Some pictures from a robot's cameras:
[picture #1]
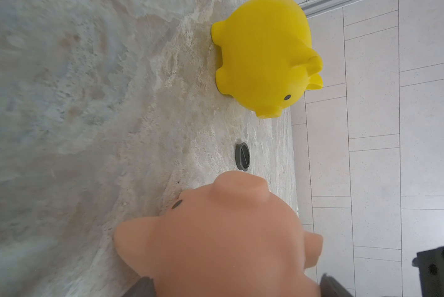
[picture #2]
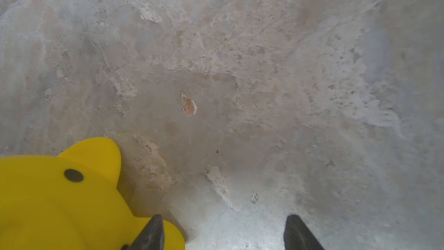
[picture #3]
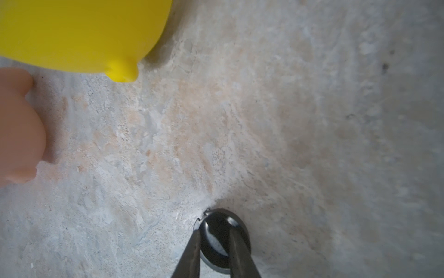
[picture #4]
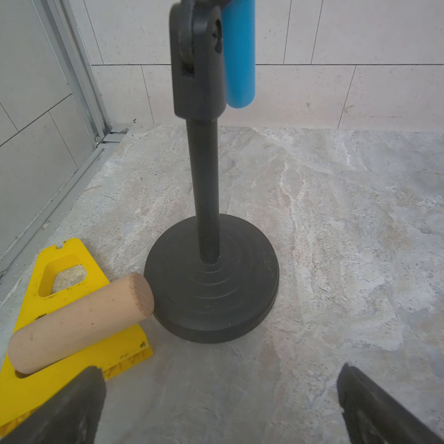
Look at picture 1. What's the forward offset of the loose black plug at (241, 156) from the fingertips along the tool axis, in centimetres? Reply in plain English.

I'd say 19.6 cm.

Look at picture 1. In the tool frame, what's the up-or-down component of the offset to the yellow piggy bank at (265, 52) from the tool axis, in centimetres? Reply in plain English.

A correction of 8.7 cm up.

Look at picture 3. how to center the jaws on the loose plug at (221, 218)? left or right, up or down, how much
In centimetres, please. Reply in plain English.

Correction is 0.3 cm right and 1.0 cm up.

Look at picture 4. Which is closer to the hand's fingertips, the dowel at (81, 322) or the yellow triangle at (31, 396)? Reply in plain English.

The closer one is the dowel.

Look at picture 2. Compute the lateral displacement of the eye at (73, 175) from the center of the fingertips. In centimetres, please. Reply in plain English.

Roughly 7.1 cm left for the eye at (73, 175).

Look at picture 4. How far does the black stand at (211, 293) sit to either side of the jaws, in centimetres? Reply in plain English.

Estimate: 0.7 cm left.

